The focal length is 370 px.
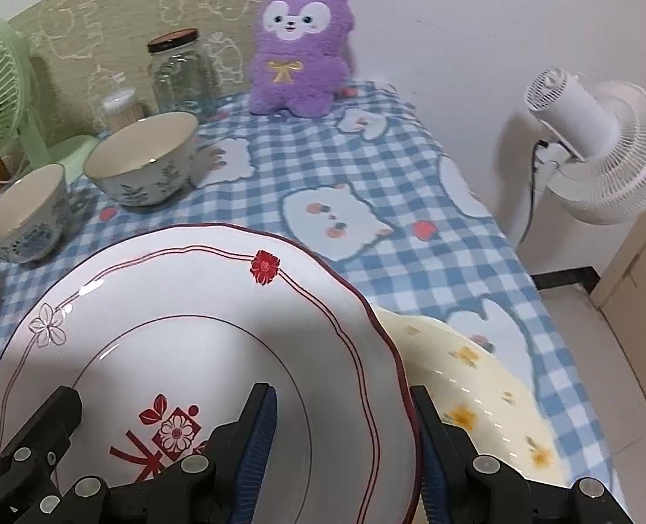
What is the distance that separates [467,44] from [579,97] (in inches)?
8.39

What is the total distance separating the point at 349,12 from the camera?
406mm

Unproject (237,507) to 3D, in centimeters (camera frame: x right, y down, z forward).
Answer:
(-1.9, 5.2, 6.4)

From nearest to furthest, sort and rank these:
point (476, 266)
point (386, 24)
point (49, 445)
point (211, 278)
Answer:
point (49, 445), point (211, 278), point (476, 266), point (386, 24)

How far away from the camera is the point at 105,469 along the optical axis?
0.110m

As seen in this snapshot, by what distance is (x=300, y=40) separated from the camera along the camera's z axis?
1.326 ft

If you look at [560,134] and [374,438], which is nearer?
[374,438]

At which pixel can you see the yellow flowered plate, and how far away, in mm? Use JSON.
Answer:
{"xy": [492, 399], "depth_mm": 158}

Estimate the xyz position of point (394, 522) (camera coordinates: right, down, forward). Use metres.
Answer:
(0.018, 0.066, 0.075)

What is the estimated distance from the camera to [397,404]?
0.094m

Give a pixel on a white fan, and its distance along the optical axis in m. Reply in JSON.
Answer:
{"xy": [600, 145], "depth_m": 0.447}

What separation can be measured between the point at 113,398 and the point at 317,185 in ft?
0.896

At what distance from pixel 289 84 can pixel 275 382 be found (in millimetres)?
414

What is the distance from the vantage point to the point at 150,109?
521 mm

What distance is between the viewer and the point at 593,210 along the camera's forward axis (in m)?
0.472

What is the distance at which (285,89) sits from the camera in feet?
1.437

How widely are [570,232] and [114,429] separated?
119.1 cm

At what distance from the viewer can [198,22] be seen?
17.45 inches

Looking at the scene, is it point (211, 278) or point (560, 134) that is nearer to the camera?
point (211, 278)
